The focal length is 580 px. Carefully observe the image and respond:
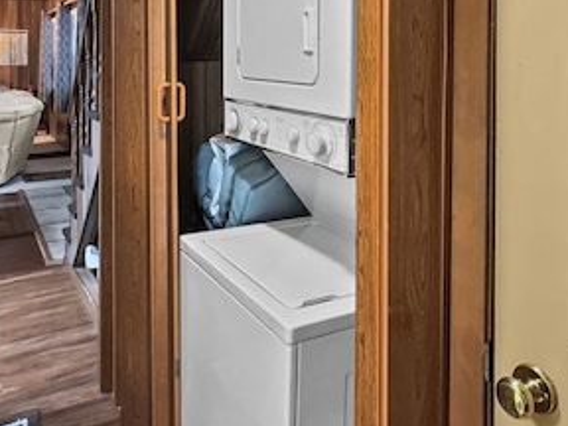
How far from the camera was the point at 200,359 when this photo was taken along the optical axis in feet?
5.73

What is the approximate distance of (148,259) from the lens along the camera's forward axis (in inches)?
79.0

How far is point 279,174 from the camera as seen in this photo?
2050mm

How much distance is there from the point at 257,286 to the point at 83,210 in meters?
2.71

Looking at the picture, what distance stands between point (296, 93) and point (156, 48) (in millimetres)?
691

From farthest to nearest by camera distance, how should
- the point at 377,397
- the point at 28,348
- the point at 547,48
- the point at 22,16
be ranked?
1. the point at 22,16
2. the point at 28,348
3. the point at 377,397
4. the point at 547,48

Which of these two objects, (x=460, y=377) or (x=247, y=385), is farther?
(x=247, y=385)

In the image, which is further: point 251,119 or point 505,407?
point 251,119

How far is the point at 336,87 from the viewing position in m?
1.18

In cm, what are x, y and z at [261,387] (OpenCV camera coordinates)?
(-6, 39, 141)

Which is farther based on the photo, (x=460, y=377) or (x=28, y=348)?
(x=28, y=348)

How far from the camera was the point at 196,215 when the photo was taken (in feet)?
7.97

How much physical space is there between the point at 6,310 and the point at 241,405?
2.36 meters

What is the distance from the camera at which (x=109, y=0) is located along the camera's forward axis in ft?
6.89

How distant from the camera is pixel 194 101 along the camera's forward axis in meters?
2.48

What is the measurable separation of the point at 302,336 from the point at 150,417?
3.59 ft

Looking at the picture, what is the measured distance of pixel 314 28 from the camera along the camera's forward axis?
1.22 m

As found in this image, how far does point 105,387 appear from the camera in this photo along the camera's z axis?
2.62 metres

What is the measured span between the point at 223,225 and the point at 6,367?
146 cm

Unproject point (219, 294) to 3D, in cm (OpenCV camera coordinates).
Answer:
(-18, 21, 159)

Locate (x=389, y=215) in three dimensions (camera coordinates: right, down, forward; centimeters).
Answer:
(16, 0, 92)

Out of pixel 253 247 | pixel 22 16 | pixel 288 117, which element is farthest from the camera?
pixel 22 16

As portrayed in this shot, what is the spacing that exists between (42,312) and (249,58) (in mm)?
2425
